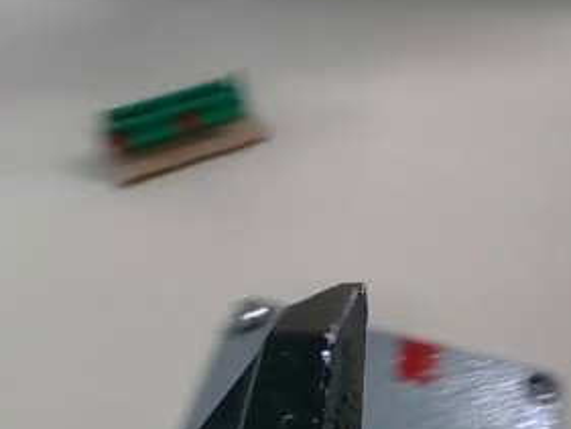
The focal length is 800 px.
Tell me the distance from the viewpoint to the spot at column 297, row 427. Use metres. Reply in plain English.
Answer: The spot at column 297, row 427 is at a depth of 0.066 metres.
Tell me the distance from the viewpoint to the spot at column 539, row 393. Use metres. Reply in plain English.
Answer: The spot at column 539, row 393 is at a depth of 0.155 metres.
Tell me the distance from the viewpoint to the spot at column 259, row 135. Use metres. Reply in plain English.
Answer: The spot at column 259, row 135 is at a depth of 0.263 metres.
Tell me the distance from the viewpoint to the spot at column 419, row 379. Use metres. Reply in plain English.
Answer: The spot at column 419, row 379 is at a depth of 0.160 metres.
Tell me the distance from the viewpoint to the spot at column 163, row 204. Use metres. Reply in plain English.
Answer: The spot at column 163, row 204 is at a depth of 0.252 metres.
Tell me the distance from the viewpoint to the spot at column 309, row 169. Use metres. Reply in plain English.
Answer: The spot at column 309, row 169 is at a depth of 0.257 metres.
